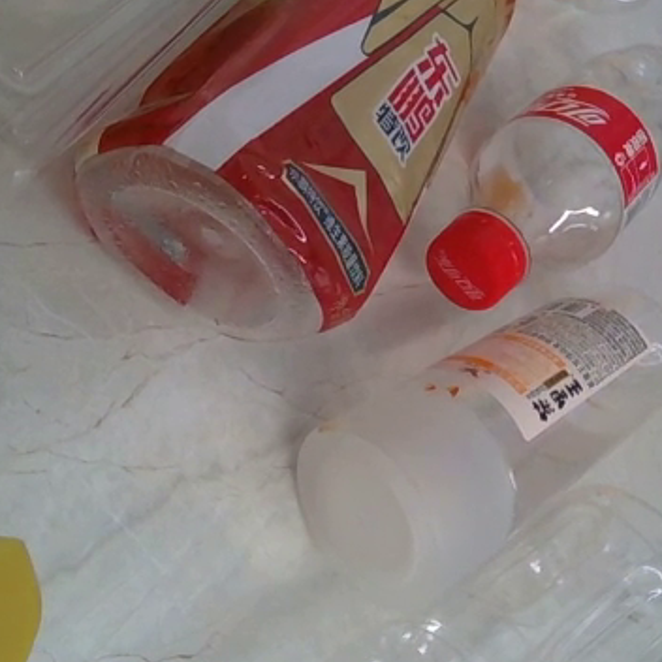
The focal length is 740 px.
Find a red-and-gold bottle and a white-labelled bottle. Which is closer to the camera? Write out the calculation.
Red-and-gold bottle: at (318, 126), depth ≈ 16.4 cm
White-labelled bottle: at (486, 429), depth ≈ 20.7 cm
Depths: 16.4 < 20.7
Closer to the camera: red-and-gold bottle
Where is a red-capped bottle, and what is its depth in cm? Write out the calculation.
Pixel: (570, 173)
Opposite edges: (510, 119), (610, 244)
Span in the image = √((610 − 510)² + (244 − 119)²) = 160 px
Real span ≈ 5.7 cm
Distance from the camera = focal length × real span / span in the image = 740 × 5.7 / 160 = 26.4 cm
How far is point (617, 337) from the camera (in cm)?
25.9
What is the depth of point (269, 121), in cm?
15.4
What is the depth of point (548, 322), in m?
0.26
